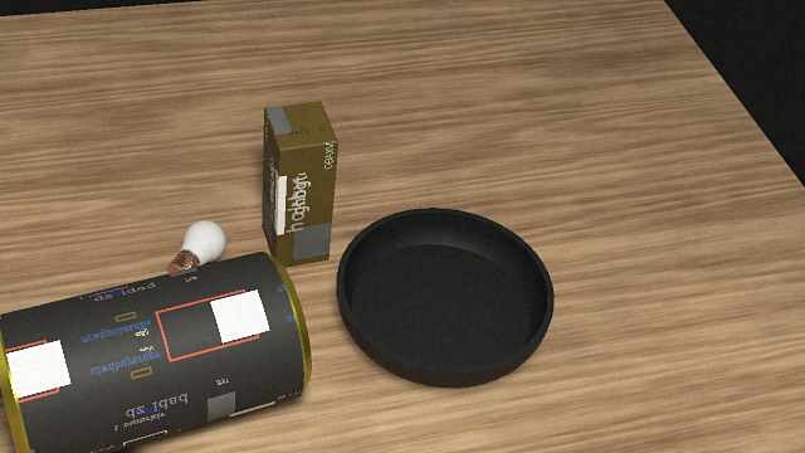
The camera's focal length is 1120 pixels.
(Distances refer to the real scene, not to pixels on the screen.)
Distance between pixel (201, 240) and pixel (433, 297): 116 mm
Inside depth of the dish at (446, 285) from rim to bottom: 18 mm
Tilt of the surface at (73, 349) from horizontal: 17°
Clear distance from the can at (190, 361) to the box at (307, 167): 32 mm
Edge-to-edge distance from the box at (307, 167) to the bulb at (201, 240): 21 mm
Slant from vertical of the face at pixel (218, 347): 47°
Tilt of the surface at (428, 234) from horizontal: 64°
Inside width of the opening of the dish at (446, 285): 98 mm
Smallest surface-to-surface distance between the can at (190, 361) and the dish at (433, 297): 30 mm
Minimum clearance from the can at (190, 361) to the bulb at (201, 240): 29 mm
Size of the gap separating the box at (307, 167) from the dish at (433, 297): 12 mm
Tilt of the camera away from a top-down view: 45°
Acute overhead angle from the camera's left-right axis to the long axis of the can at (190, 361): 24°
